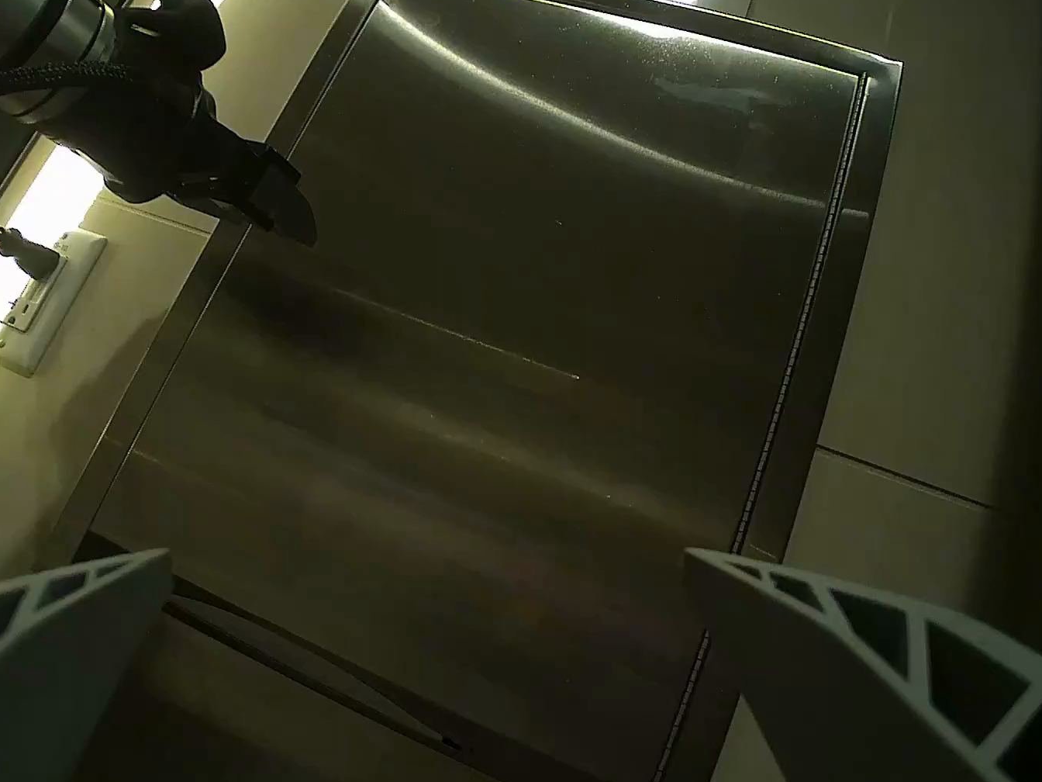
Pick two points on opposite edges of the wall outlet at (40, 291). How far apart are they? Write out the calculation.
Physical size ~ 12.0 cm
Edge pixels: (0, 363), (76, 229)
Apparent size = sqrt((76 - 0)**2 + (363 - 229)**2) = 154 px
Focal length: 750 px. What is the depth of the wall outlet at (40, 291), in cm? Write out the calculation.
Distance = focal length * physical size / apparent size = 750 * 12.0 / 154 = 58.4 cm
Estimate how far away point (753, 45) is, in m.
0.544
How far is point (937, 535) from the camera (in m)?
0.415
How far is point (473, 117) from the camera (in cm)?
55.8
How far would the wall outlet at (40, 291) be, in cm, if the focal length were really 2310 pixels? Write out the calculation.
Distance = focal length * physical size / apparent size = 2310 * 12.0 / 154 = 180.0 cm
